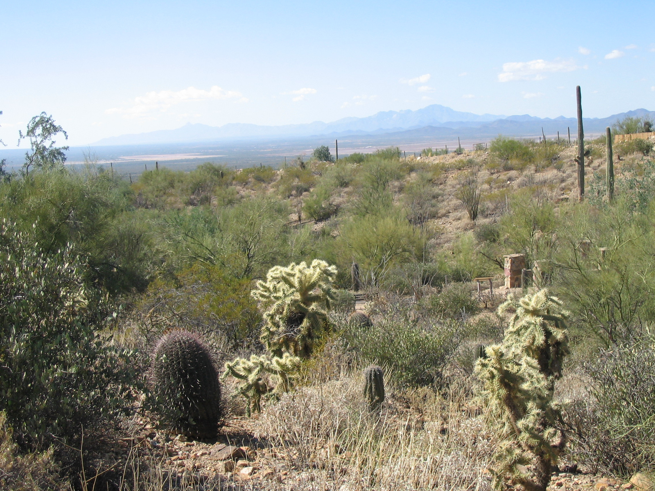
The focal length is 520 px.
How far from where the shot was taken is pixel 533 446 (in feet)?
11.2

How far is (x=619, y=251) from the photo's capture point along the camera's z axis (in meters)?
8.97

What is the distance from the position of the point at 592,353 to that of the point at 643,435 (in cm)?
433

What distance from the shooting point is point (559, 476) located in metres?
4.13

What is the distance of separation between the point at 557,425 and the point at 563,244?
7.72 meters

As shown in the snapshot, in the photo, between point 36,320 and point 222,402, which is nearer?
point 36,320

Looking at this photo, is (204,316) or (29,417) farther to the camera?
(204,316)

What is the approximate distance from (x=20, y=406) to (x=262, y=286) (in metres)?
2.41

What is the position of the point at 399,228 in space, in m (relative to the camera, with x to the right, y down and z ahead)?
(2.38, -0.55, 17.06)

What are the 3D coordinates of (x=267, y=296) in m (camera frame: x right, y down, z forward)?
(-0.59, 0.50, 5.12)

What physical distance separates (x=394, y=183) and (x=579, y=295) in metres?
21.8

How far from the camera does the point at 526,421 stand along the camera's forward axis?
340 cm

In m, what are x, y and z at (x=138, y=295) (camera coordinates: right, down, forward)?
(-4.03, 1.07, 11.01)

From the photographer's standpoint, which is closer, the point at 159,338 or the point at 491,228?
the point at 159,338

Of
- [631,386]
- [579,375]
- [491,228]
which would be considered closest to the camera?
[631,386]

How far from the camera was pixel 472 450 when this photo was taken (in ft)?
12.6

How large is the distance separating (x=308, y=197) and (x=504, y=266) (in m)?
19.0

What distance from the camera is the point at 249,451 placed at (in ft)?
13.5

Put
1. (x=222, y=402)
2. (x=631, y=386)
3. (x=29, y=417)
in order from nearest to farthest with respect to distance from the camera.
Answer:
(x=29, y=417) < (x=631, y=386) < (x=222, y=402)

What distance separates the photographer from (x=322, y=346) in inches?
200

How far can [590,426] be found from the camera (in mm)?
4242

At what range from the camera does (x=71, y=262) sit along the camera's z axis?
14.6ft

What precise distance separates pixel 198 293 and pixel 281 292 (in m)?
4.06
